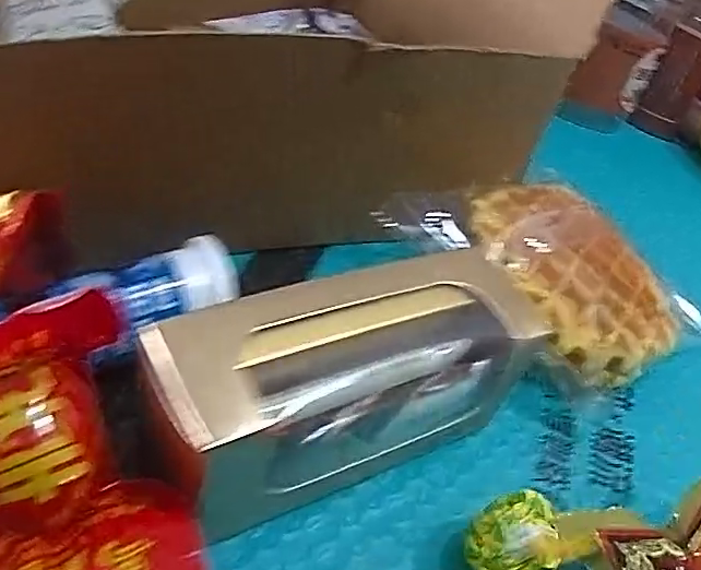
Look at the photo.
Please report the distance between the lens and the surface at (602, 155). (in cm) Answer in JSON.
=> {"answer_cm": 39.2}
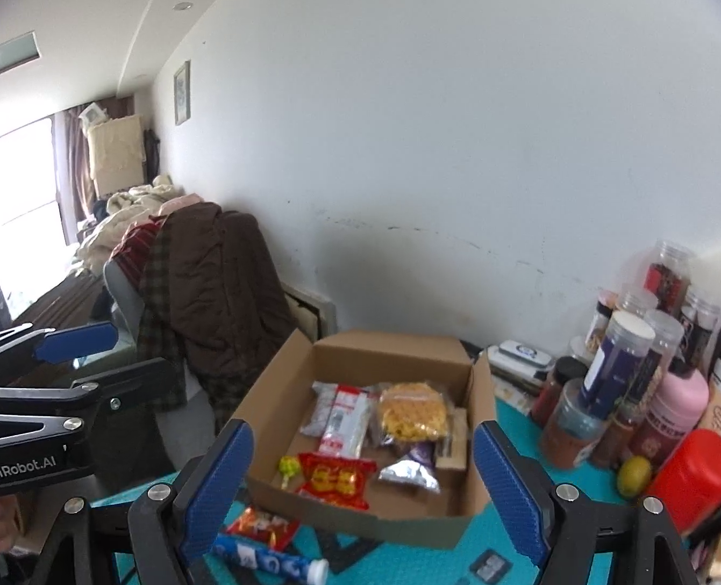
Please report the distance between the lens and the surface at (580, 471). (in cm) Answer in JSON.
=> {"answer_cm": 33.6}
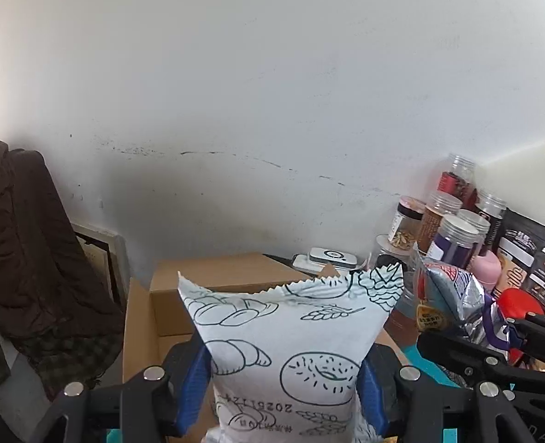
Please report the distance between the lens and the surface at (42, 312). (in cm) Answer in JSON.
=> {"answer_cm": 48.5}
